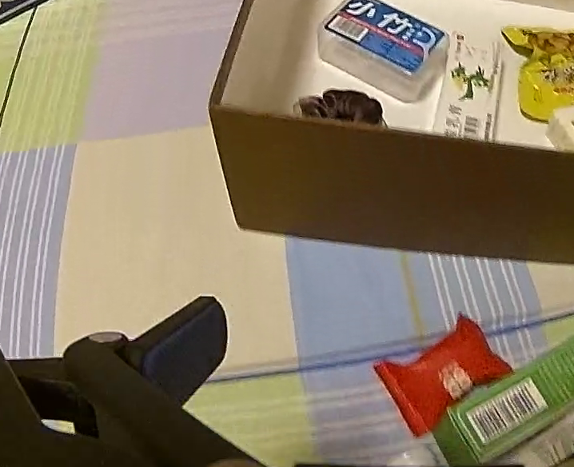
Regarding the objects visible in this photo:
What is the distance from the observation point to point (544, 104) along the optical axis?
15.24 inches

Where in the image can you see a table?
[26,149]

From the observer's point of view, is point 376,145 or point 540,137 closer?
point 376,145

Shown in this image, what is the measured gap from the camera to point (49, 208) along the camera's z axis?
14.92 inches

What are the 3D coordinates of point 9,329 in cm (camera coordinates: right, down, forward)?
(-17.5, 6.2, 34.2)

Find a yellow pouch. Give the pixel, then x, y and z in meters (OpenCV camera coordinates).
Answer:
[558, 73], at (0.196, -0.116, 0.392)

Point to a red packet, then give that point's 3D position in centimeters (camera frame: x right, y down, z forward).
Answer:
(442, 373), at (8.0, 7.5, 30.4)

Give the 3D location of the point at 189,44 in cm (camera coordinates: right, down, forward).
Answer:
(-7.9, -14.2, 44.0)

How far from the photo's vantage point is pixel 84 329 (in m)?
0.341

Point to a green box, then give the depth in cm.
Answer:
(522,405), 25.8 cm

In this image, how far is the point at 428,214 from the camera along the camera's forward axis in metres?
0.312

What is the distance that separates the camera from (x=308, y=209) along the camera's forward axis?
329mm

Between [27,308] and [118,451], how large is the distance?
1.033 ft

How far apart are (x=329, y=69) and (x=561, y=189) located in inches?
8.34

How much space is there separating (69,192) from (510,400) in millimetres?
297

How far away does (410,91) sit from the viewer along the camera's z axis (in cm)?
39.2

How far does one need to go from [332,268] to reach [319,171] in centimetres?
8.1

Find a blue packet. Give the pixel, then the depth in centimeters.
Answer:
(386, 45), 38.9 centimeters

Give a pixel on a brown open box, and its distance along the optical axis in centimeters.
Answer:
(506, 197), 28.2 centimeters

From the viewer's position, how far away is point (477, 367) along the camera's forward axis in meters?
0.305

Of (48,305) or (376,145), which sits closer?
(376,145)

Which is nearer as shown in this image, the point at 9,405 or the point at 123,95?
the point at 9,405

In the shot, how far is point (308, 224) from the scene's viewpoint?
1.132ft
